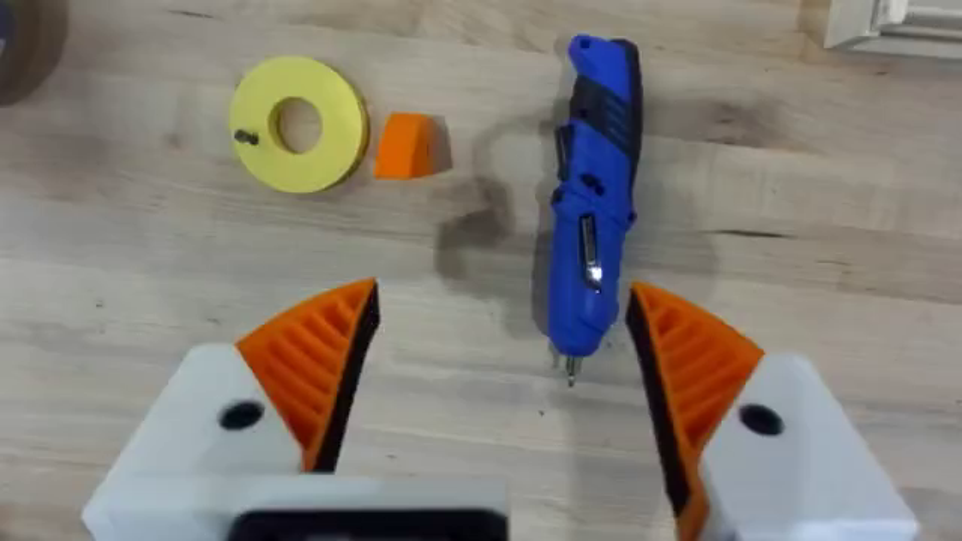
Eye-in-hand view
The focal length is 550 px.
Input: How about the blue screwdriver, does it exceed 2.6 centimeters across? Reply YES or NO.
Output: YES
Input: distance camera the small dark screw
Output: 36.2 centimeters
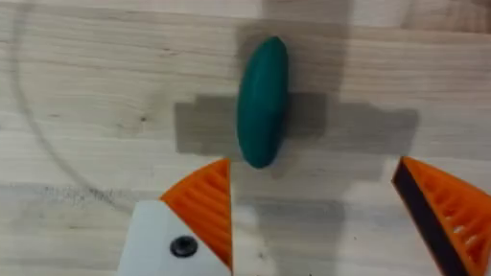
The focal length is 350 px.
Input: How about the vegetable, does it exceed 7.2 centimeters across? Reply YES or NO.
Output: NO
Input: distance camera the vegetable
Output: 22.9 centimeters
